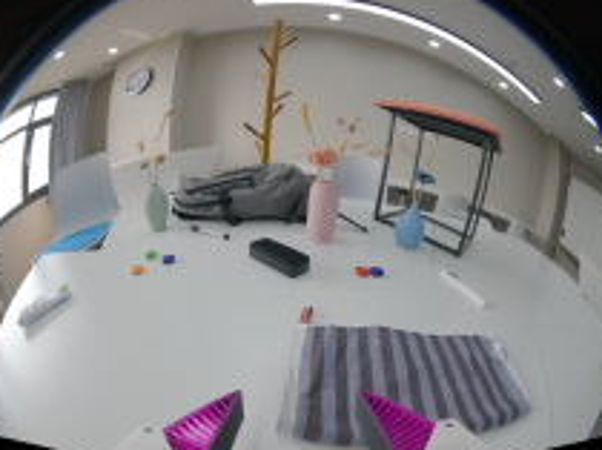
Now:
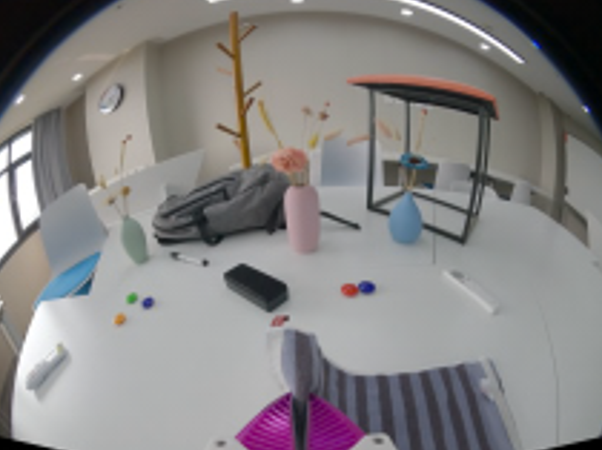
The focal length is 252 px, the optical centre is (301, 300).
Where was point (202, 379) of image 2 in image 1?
[226, 322]
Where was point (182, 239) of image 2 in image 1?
[202, 216]
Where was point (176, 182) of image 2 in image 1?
[190, 173]
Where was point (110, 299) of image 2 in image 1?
[125, 255]
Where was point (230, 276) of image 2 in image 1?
[257, 245]
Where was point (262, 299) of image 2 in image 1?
[287, 265]
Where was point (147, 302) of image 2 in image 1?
[168, 259]
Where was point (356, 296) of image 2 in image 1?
[368, 277]
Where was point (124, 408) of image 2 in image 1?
[136, 343]
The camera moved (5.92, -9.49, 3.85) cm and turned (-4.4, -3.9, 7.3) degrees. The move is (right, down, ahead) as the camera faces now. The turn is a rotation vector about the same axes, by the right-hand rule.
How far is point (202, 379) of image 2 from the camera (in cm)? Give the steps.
Match in image 1: (226, 322)
Lens distortion: too large to triangulate
Estimated depth ≈ 32.0 cm
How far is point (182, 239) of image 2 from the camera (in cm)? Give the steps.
Match in image 1: (202, 216)
Lens distortion: too large to triangulate
Estimated depth ≈ 66.7 cm
